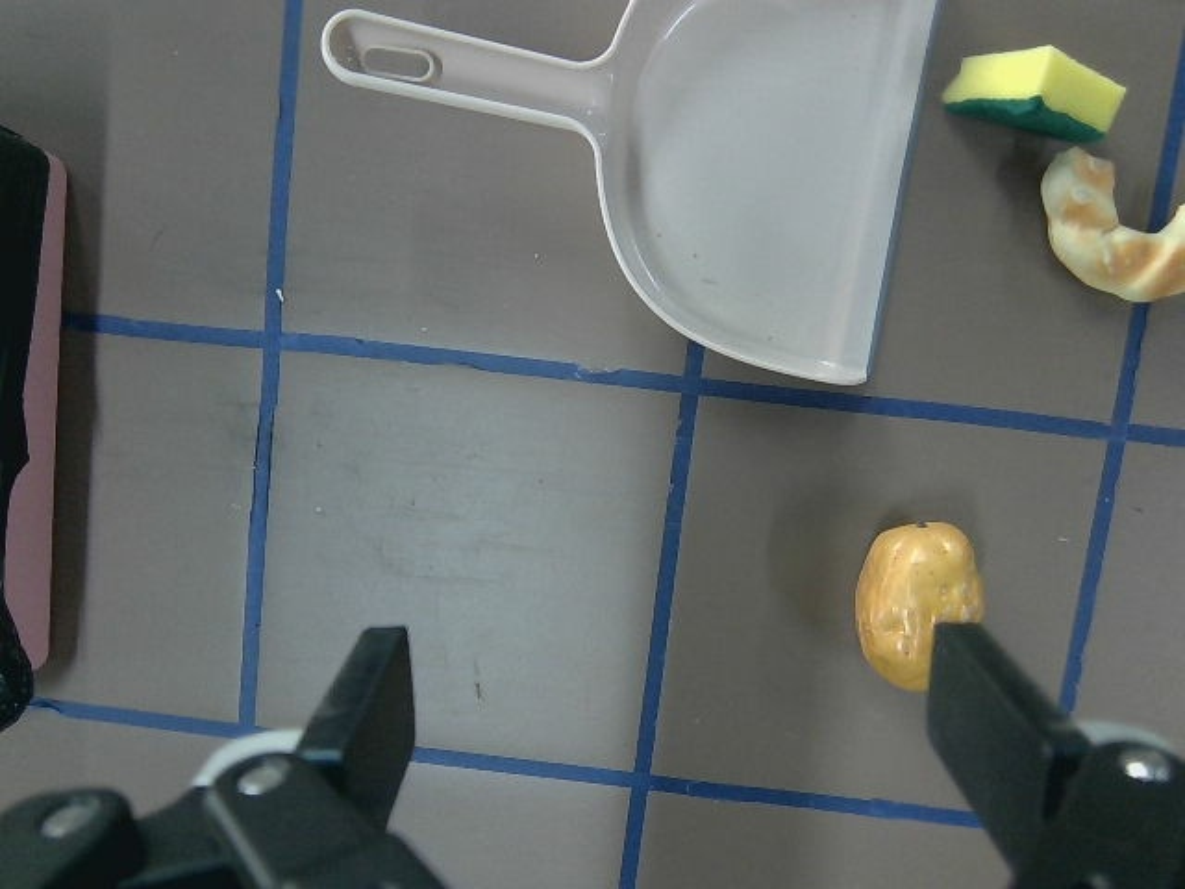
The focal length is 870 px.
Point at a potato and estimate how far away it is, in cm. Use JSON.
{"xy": [919, 601], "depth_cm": 43.9}
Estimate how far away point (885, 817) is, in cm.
50.9
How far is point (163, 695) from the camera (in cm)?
51.7
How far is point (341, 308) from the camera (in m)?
0.49
